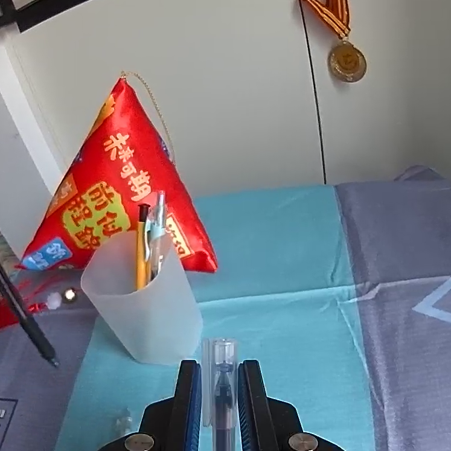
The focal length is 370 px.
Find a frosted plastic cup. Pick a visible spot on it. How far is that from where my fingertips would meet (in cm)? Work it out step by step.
Where the fingertips would meet: at (221, 377), depth ≈ 12.9 cm
Frosted plastic cup: at (156, 321), depth ≈ 26.6 cm
Forward = object depth − fingertip depth = 26.6 − 12.9 = 13.7 cm
Right of the fingertips ≈ -4.6 cm
Down from the fingertips ≈ -0.3 cm
Total distance = √(forward² + right² + down²) = √(13.7² + (-4.6)² + (-0.3)²) = 14.5 cm
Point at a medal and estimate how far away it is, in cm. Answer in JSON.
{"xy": [347, 62], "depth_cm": 47.6}
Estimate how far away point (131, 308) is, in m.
0.25
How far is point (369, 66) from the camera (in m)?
0.49
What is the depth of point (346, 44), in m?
0.46
